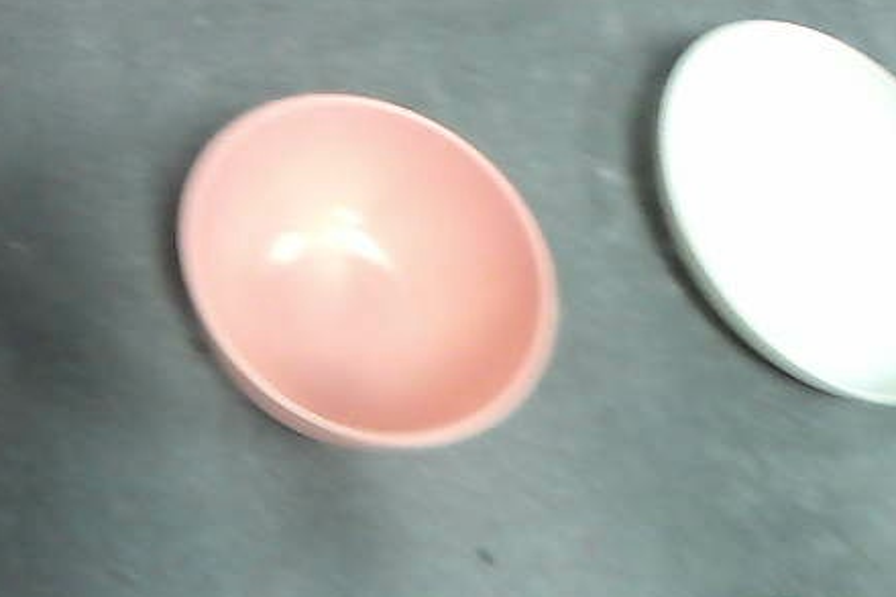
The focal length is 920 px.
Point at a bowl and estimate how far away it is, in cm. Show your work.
Pixel: (369, 280)
Opposite edges: (182, 269), (552, 269)
Size in pixels = 552 - 182 = 370 px
Real size ≈ 12.6 cm
Distance = focal length × real size / size in pixels = 920 × 12.6 / 370 = 31.3 cm
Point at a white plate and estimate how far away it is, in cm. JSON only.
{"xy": [827, 208], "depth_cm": 47.0}
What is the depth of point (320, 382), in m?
0.32
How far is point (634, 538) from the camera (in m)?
0.37
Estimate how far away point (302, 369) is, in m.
0.32
